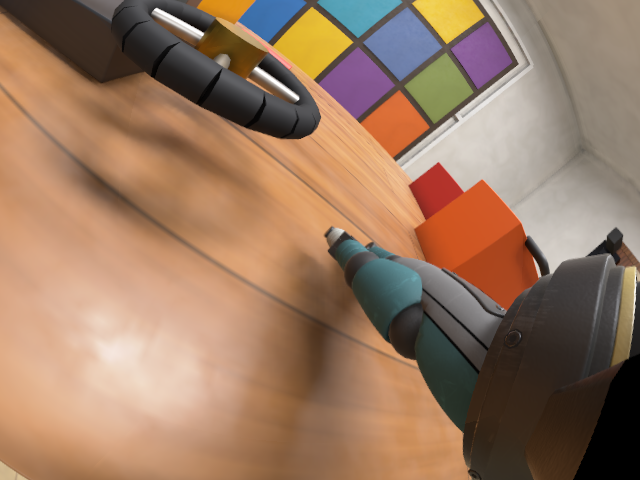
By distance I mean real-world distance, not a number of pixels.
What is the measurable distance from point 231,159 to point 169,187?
6.2 cm

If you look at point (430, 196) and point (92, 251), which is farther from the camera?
point (430, 196)

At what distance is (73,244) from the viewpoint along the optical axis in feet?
0.203

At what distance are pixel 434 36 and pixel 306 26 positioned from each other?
117.8cm

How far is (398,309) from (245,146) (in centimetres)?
16.8

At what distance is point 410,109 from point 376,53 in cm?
64.1

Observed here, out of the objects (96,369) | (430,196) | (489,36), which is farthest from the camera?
(489,36)

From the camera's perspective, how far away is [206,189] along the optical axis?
131mm

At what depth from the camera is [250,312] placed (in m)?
0.108

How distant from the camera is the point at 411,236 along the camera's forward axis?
41.1 cm

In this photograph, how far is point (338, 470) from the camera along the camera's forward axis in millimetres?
83

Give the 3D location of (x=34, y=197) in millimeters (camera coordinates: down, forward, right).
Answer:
(-16, 53, -107)

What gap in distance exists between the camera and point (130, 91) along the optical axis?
0.392 feet

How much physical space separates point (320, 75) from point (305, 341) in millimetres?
2486

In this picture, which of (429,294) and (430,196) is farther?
(430,196)

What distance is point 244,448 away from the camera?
0.221 feet

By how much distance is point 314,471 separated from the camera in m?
0.077

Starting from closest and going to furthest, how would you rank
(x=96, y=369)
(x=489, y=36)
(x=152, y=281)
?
(x=96, y=369), (x=152, y=281), (x=489, y=36)

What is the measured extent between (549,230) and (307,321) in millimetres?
3633

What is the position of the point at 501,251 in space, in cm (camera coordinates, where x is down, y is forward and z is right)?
(1.7, 31.6, 26.7)

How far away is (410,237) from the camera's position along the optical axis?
1.318 feet

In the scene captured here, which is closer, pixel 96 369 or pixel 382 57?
pixel 96 369

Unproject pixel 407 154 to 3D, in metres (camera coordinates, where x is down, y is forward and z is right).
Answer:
(-0.929, 2.598, 0.951)
